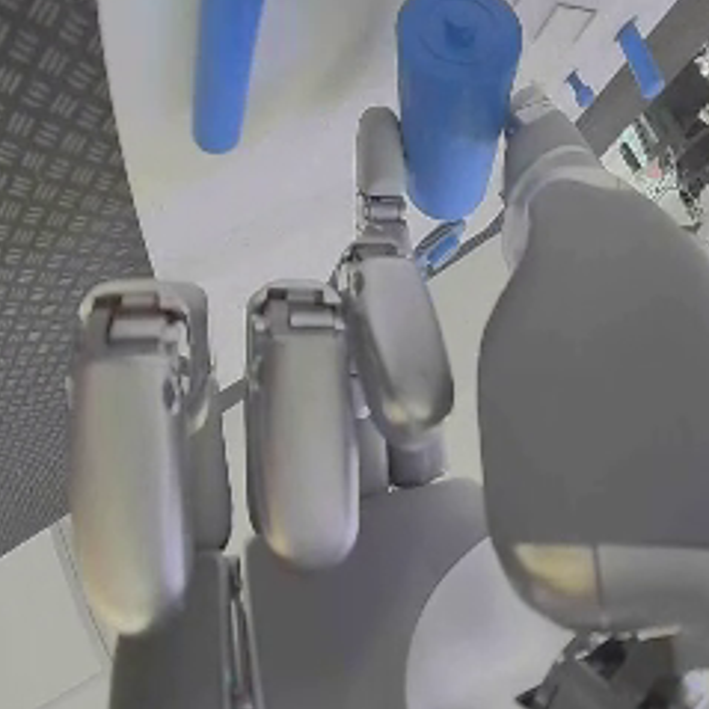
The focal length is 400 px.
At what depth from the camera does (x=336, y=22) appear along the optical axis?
10.2 cm

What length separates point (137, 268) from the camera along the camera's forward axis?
159 millimetres

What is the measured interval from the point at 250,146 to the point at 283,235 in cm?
6.9

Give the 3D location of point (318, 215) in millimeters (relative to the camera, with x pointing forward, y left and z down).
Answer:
(202, 19, -56)

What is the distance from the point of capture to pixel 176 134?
11.0 centimetres

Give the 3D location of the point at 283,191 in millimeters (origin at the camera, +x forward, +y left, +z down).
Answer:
(166, 32, -54)

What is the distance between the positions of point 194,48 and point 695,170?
1861mm

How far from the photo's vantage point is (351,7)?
3.92 inches

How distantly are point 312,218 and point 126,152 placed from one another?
0.352ft

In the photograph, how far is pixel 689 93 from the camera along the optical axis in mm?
1098

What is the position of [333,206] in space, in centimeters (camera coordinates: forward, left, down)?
(20.2, 1.2, -6.0)

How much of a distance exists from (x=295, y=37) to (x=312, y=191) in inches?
3.14

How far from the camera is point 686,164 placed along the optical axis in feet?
3.89

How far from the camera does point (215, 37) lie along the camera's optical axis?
0.242 feet

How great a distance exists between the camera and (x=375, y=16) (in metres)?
0.11

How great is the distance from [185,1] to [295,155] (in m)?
0.08

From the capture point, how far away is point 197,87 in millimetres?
87
